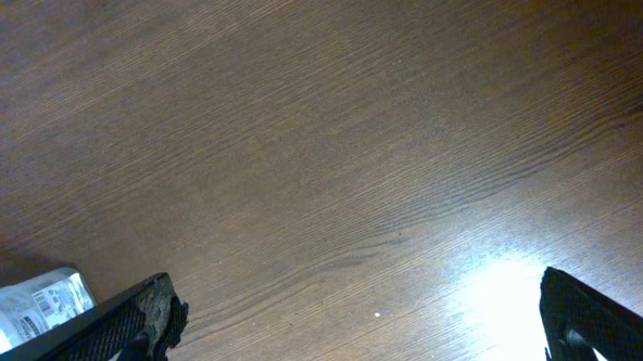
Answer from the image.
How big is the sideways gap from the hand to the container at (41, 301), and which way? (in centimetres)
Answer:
Left: 26.0 centimetres.
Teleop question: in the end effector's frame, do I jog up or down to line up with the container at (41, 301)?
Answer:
Down.
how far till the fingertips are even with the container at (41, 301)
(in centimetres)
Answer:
15.0 centimetres.
